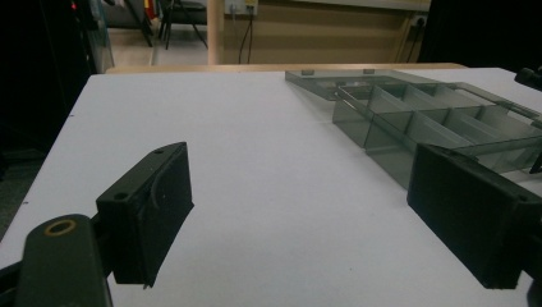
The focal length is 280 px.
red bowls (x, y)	not in this picture
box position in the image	(421, 118)
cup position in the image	not in view
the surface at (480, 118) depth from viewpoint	11.9 in
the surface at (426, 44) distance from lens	49.2 in
